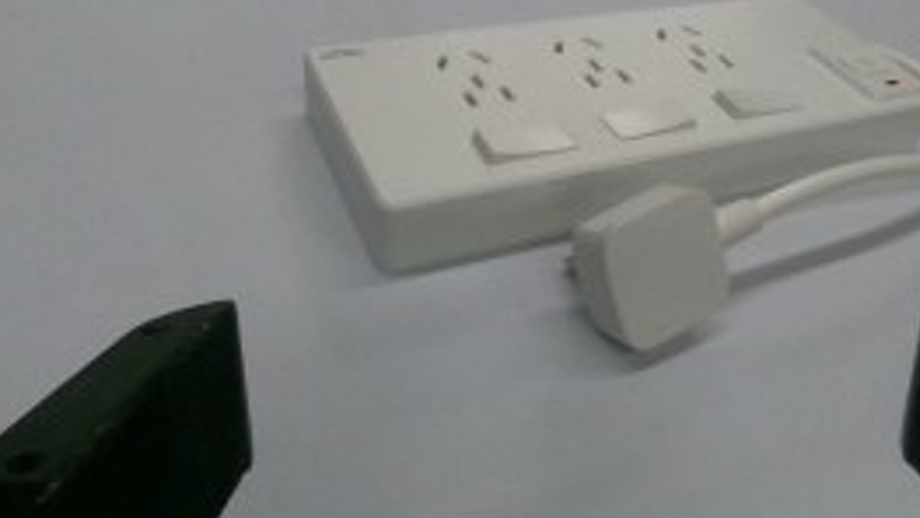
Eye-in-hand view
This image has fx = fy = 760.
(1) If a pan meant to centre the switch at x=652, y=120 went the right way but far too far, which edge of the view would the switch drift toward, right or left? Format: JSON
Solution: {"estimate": "left"}
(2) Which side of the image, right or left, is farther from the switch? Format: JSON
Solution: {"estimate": "left"}
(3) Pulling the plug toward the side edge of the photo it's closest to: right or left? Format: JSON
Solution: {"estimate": "right"}
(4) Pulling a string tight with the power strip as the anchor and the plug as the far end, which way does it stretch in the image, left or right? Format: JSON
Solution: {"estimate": "right"}
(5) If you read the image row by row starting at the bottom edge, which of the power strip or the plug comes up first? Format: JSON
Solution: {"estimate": "the plug"}
